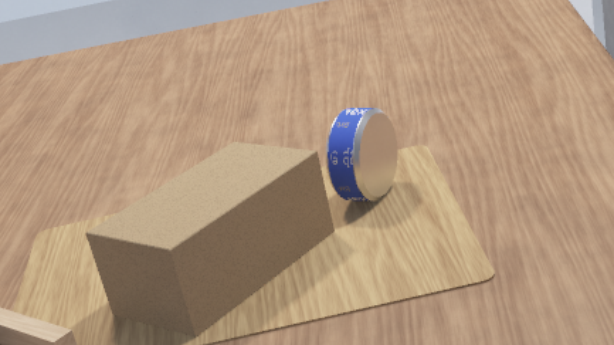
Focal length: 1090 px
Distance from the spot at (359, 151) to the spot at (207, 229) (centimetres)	18.4
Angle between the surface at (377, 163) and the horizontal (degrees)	90
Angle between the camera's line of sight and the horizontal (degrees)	22
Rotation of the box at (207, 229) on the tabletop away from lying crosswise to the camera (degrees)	51
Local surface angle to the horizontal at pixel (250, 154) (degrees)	0
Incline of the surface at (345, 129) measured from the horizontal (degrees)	34
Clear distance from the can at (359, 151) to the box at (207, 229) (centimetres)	2.7
